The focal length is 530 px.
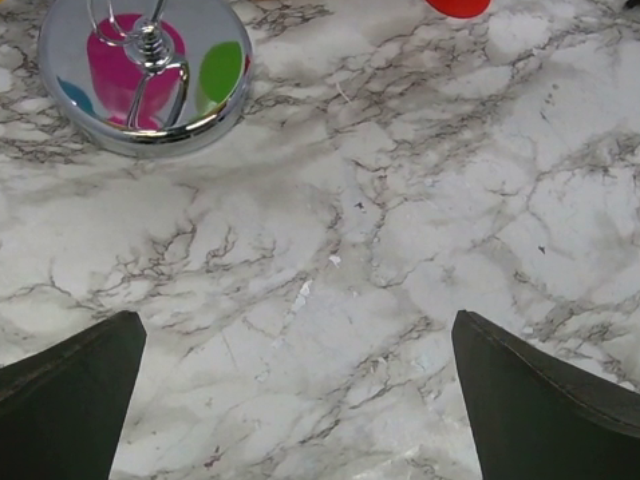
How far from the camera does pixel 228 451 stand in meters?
0.323

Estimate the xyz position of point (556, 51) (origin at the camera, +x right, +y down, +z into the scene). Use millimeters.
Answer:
(217, -173, 482)

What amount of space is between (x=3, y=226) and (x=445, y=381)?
0.312 m

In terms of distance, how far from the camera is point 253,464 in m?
0.324

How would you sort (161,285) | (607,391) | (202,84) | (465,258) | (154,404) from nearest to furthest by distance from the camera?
(607,391) < (154,404) < (161,285) < (202,84) < (465,258)

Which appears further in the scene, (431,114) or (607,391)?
(431,114)

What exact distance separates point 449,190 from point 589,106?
0.174 m

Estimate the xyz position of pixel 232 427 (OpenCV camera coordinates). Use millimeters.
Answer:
(-55, 119, 328)

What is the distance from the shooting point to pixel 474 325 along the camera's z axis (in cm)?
13.1

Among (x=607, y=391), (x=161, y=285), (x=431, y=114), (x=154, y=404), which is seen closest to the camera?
(x=607, y=391)

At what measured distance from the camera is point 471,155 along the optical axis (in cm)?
42.7

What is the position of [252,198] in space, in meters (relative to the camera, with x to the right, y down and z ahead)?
(-0.048, -0.029, 0.375)

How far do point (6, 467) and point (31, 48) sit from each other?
0.367 m

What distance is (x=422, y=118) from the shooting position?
16.80 inches

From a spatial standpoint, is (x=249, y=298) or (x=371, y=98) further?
(x=371, y=98)

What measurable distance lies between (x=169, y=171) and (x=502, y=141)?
0.270 m

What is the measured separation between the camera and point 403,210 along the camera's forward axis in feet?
1.309

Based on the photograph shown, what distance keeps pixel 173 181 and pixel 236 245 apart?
2.47 inches

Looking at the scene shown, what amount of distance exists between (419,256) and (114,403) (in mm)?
294

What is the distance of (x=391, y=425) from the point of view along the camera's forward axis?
13.79 inches

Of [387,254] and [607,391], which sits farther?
[387,254]

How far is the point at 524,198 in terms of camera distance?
1.401 ft

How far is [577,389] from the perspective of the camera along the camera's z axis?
87mm
